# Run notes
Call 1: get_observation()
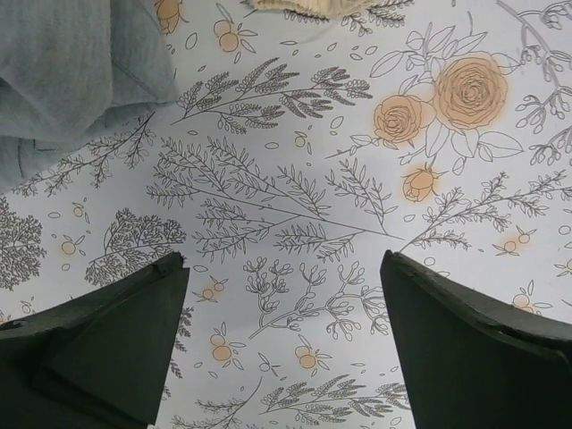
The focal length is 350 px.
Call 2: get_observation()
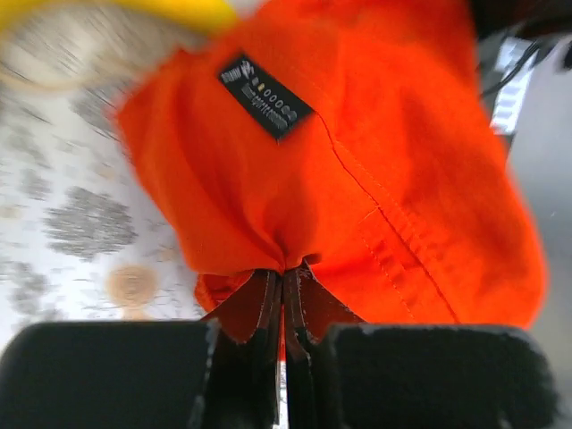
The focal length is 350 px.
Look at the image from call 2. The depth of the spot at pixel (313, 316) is 8.1 cm.
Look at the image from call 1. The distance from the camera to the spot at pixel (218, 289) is 22.3 cm.
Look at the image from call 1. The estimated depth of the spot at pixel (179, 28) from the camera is 19.1 cm.
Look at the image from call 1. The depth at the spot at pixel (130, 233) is 21.9 cm.
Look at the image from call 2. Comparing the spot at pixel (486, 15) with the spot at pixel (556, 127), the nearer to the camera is the spot at pixel (486, 15).
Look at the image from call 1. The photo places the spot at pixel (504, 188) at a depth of 19.9 cm.
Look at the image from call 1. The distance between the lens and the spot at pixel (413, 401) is 11.4 cm.
